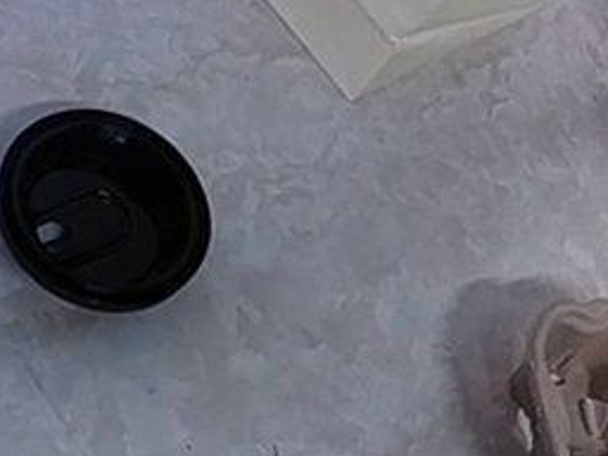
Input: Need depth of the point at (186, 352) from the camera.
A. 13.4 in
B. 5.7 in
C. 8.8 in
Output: A. 13.4 in
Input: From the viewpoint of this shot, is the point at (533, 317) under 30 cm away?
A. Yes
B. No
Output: B. No
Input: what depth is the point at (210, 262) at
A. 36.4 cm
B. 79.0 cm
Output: A. 36.4 cm
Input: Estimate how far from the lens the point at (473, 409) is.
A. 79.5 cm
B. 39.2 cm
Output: B. 39.2 cm
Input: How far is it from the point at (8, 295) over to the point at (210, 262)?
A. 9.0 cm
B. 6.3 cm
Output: A. 9.0 cm
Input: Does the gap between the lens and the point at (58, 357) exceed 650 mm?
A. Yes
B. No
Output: B. No
